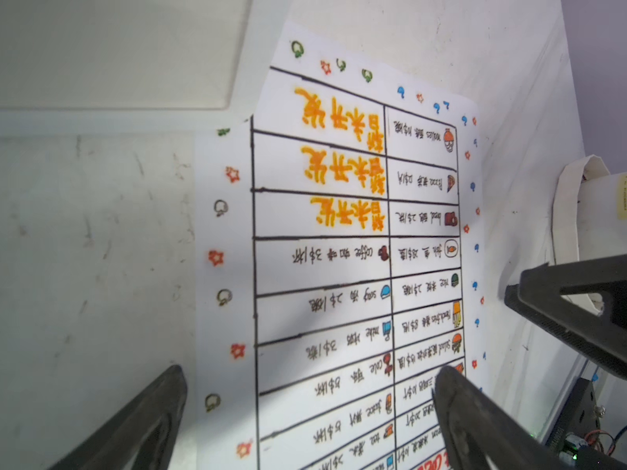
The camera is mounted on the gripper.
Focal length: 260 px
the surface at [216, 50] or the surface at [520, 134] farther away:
surface at [520, 134]
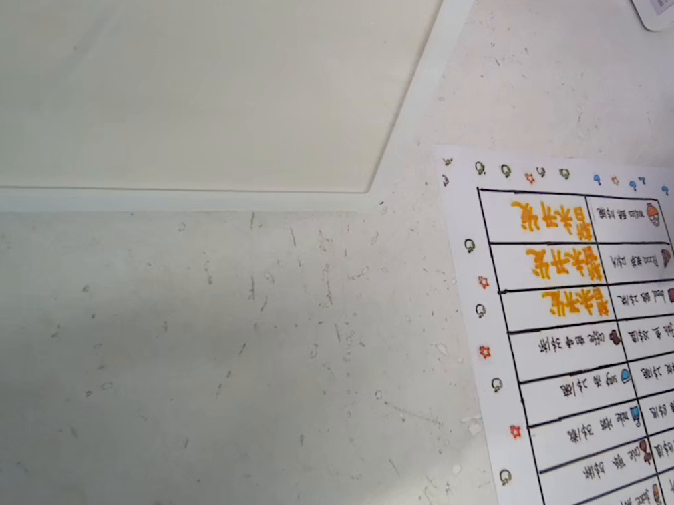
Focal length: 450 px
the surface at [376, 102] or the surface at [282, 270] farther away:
surface at [282, 270]
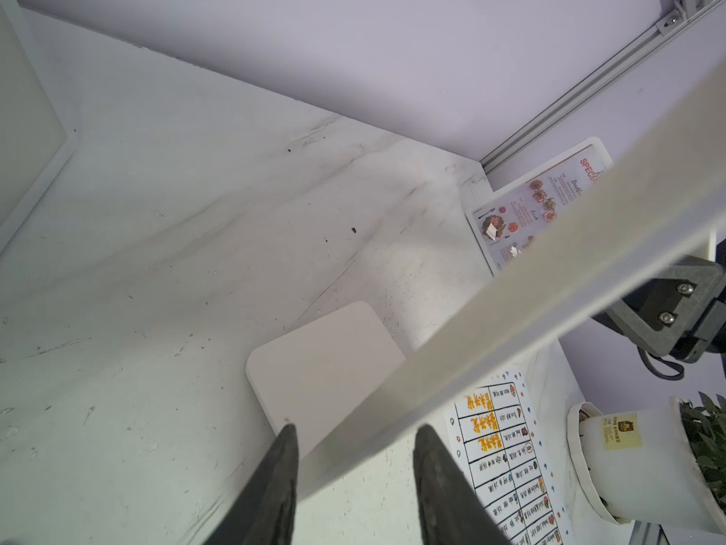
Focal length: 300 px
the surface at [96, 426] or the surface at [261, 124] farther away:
surface at [261, 124]
